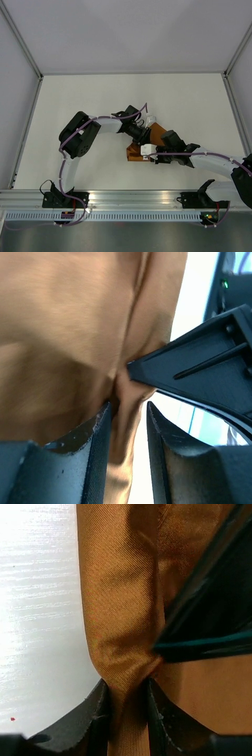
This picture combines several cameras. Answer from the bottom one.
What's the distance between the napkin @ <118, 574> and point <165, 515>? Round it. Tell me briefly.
Looks like 4 centimeters.
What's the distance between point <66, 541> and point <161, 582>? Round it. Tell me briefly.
Looks like 5 centimeters.
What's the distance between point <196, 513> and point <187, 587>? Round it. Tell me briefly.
Looks like 5 centimeters.
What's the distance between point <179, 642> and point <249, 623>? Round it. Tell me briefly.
Looks like 3 centimeters.
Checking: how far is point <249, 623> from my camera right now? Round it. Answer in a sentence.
Its depth is about 10 centimeters.
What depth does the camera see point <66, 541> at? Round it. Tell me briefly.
Approximately 13 centimeters.
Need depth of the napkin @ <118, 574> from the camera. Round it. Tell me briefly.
Roughly 13 centimeters from the viewpoint.
